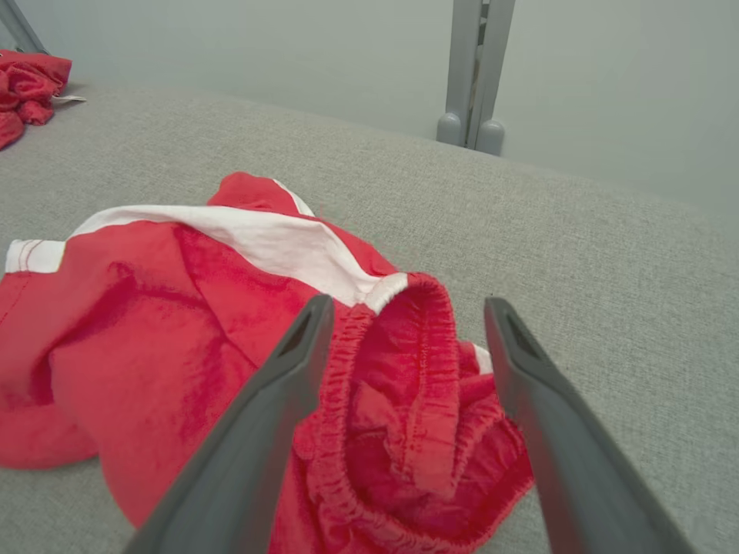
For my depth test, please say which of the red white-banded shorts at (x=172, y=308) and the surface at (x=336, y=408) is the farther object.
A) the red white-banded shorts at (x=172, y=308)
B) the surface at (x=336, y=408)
A) the red white-banded shorts at (x=172, y=308)
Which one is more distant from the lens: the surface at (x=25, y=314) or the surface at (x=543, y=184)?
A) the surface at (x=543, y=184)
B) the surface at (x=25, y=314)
A) the surface at (x=543, y=184)
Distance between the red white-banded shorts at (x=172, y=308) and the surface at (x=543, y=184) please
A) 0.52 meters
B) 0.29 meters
B) 0.29 meters
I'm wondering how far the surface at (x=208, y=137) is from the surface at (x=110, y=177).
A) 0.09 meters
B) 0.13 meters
A) 0.09 meters
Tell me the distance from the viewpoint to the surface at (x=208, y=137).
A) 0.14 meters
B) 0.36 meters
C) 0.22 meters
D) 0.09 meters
B) 0.36 meters
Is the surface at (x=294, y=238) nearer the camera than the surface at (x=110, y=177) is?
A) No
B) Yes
B) Yes
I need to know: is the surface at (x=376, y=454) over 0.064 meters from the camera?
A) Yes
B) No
A) Yes
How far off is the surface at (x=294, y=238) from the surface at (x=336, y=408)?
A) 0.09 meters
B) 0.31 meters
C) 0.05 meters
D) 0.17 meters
A) 0.09 meters
